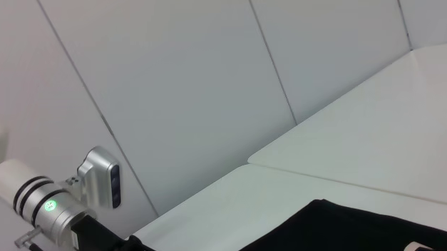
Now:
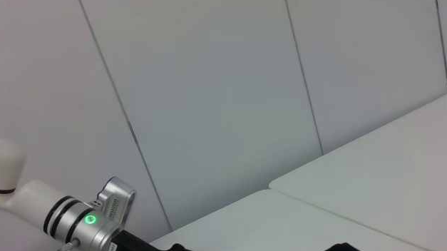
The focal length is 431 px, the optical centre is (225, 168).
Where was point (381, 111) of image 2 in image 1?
[348, 76]
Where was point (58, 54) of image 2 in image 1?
[21, 55]
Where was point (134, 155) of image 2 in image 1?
[111, 147]
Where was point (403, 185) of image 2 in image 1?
[373, 140]
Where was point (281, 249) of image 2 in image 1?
[264, 215]
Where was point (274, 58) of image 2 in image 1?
[236, 35]
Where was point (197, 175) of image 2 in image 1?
[177, 160]
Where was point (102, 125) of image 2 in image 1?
[75, 121]
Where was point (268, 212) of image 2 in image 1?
[249, 185]
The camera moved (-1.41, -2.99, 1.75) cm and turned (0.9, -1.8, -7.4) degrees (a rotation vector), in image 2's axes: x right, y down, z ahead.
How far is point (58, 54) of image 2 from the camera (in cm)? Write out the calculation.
Same point in image 1: (21, 55)
Lens distortion: small
Without the rotation = (21, 55) rotated by (-0.9, 1.8, 7.4) degrees = (54, 40)
Disparity in y = 40 - 54 = -14 px
Pixels from centre = 40 - 168 = -128 px
Depth = (focal length * move down - pixels from centre * move ahead) / disparity = (431 * (-2.99) - (-128) * 1.75) / (-14) = (-1288.69 - (-224)) / (-14) = -1064.69 / (-14) = 76.0 cm
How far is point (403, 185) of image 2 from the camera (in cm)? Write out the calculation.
Same point in image 1: (373, 140)
Lens distortion: small
Without the rotation = (373, 140) rotated by (-0.9, 1.8, 7.4) degrees = (390, 167)
Disparity in y = 167 - 185 = -18 px
Pixels from centre = 167 - 168 = -1 px
Depth = (focal length * move down - pixels from centre * move ahead) / disparity = (431 * (-2.99) - (-1) * 1.75) / (-18) = (-1288.69 - (-1.75)) / (-18) = -1286.94 / (-18) = 71.5 cm
